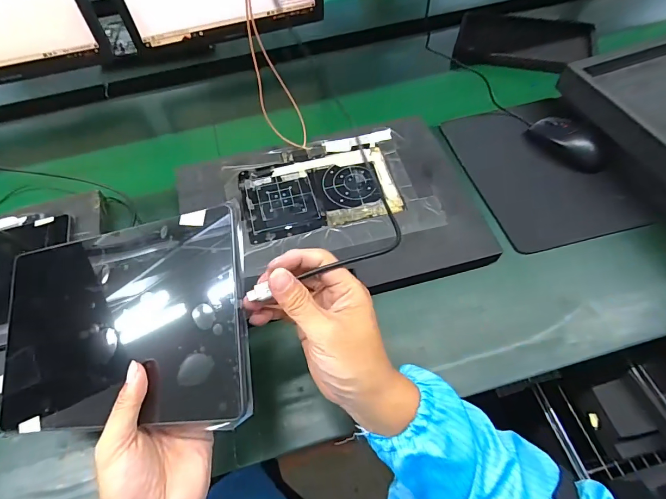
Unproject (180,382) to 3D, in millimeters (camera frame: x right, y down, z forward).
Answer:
(-120, 104, 294)

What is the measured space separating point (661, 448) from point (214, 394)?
1.792 ft

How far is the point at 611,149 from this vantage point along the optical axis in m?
0.522

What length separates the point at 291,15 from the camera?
0.702 m

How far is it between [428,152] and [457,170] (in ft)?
0.160

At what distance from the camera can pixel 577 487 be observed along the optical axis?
347mm

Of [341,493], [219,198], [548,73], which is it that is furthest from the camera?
[341,493]

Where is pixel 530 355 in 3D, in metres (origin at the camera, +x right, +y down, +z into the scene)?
(0.214, 0.114, 0.432)

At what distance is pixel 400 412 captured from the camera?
0.967 feet

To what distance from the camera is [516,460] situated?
319 millimetres

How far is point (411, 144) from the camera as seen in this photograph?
561mm

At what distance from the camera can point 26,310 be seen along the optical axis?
0.358 m

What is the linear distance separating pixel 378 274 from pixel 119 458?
31.4 centimetres

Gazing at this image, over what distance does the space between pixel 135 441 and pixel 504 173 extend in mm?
572

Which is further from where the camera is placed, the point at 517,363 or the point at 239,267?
the point at 517,363

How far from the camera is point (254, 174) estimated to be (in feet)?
1.769

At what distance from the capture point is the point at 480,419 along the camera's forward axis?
338 mm

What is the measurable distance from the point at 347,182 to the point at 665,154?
0.408 m

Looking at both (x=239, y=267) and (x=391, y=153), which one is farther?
(x=391, y=153)

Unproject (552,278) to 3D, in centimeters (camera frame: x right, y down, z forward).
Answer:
(26.0, 3.4, 47.2)

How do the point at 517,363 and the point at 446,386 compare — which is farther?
the point at 517,363

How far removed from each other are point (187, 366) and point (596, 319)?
44.0cm

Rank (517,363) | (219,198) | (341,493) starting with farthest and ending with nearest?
(341,493) > (219,198) > (517,363)
